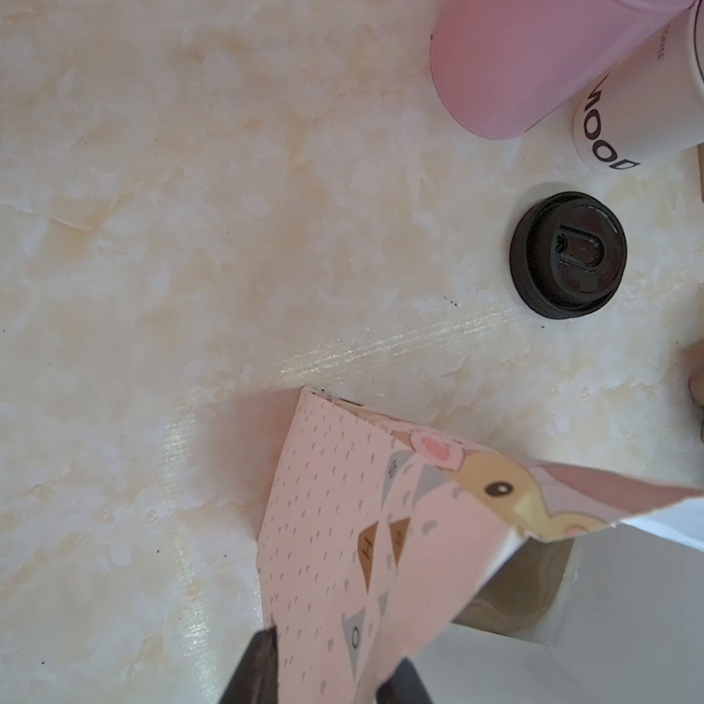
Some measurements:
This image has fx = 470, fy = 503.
In which direction, left or right, would the black lid travel across the frame if it were brought toward the middle? left
Cutting the print down the middle and keeping only the right piece, would you still have most of the black lid? yes
